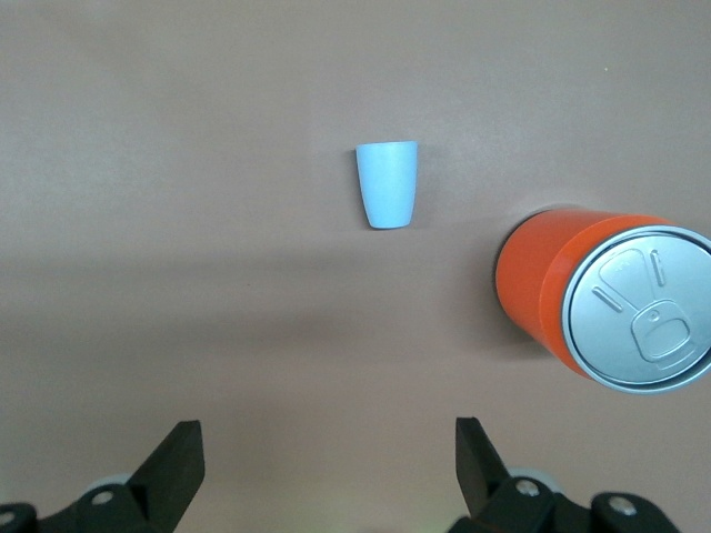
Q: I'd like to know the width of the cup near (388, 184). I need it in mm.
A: Close to 70 mm.
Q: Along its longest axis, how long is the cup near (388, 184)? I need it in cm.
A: 11.0 cm.
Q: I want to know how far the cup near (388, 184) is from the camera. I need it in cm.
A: Close to 52.9 cm.
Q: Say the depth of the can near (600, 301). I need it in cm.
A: It's roughly 40.5 cm from the lens.
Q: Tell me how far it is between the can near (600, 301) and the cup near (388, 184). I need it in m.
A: I'd say 0.266 m.
